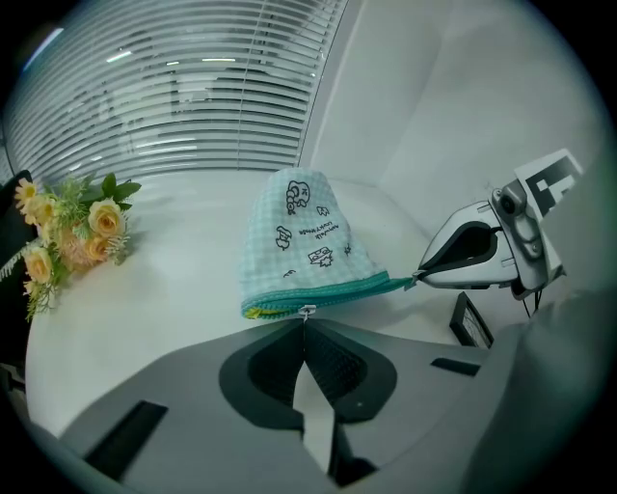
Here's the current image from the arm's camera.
[INFO] pixel of the pouch: (x=303, y=227)
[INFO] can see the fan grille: No.
